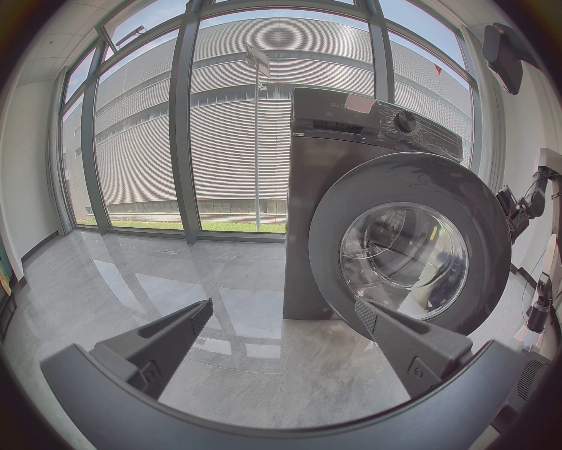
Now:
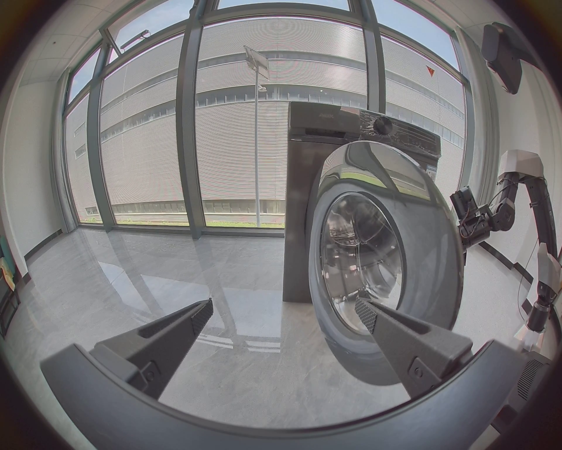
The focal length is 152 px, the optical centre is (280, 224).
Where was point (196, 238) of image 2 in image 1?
[191, 243]
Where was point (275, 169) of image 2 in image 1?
[276, 167]
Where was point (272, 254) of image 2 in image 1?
[273, 260]
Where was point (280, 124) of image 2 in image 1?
[281, 123]
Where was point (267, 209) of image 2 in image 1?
[267, 209]
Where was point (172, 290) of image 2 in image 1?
[165, 300]
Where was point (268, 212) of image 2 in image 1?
[269, 212]
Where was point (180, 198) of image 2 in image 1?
[176, 198]
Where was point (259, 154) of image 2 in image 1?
[260, 153]
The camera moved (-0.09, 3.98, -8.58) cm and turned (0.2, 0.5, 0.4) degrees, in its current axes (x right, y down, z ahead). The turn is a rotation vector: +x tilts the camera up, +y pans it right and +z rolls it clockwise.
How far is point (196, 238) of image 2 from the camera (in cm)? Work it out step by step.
Match in image 1: (191, 243)
Lens distortion: too large to triangulate
Depth ≈ 128.3 cm
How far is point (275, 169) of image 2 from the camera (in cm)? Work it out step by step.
Match in image 1: (276, 167)
Lens distortion: small
Without the rotation = (276, 167) rotated by (-0.2, -0.5, -0.4) degrees = (274, 168)
Disparity in x = 274 - 275 = -1 px, too small to triangulate
Depth ≈ 117.4 cm
